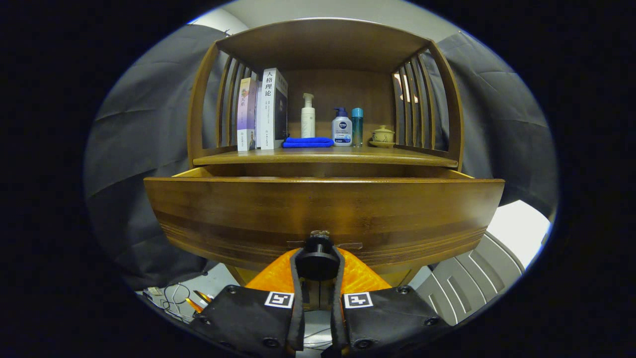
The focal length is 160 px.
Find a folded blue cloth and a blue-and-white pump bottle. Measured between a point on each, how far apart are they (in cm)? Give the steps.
Folded blue cloth: pixel (308, 142), depth ~ 41.5 cm
Blue-and-white pump bottle: pixel (342, 128), depth ~ 45.1 cm
Gap across the image ~ 11.5 cm
Depth gap = 45.1 - 41.5 = 3.6 cm
Straight-line distance = sqrt(gap across the image**2 + depth gap**2) = sqrt(11.5**2 + 3.6**2) = 12.1 cm
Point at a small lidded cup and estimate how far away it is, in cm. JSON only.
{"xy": [382, 135], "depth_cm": 46.8}
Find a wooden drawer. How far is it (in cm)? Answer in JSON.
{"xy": [323, 209], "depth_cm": 14.3}
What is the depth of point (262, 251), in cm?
16.4
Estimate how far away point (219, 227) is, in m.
0.158
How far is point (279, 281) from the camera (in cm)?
8.5
